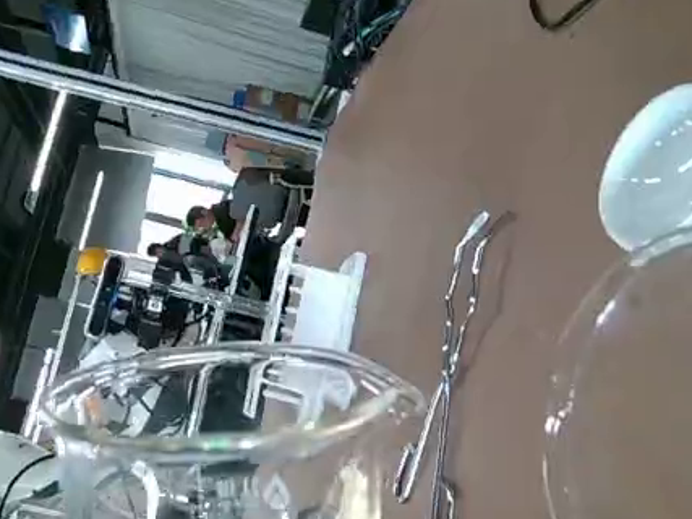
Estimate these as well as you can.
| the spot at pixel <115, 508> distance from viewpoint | 9 cm |
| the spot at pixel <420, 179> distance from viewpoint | 65 cm |
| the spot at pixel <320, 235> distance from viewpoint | 113 cm |
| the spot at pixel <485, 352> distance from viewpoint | 42 cm |
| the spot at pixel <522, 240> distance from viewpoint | 41 cm |
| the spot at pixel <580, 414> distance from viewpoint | 28 cm |
